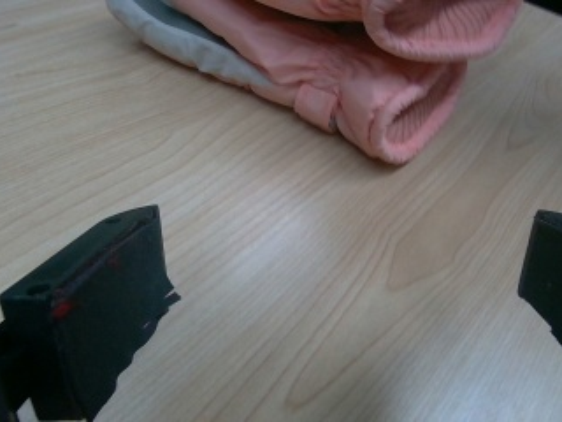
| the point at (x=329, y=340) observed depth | 5 in |
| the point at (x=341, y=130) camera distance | 8 in |
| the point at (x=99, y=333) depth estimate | 3 in |
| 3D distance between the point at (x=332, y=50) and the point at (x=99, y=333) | 7 in |
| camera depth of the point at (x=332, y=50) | 8 in |
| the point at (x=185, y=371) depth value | 5 in |
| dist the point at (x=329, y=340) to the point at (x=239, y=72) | 6 in |
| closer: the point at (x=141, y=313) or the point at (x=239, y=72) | the point at (x=141, y=313) |
